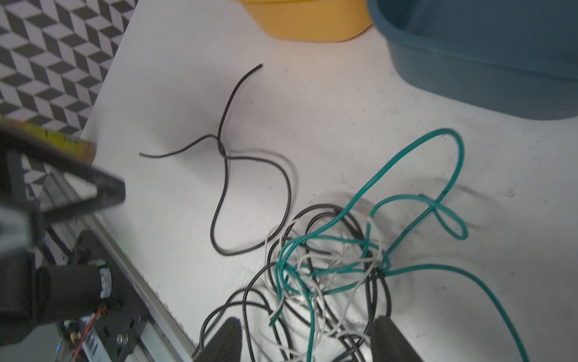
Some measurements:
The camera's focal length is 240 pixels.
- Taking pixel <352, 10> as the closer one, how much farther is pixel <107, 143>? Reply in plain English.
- Approximately 9.9 inches.
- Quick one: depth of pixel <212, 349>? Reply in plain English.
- Approximately 2.8 inches.
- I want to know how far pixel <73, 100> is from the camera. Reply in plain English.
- 19.5 inches, roughly.
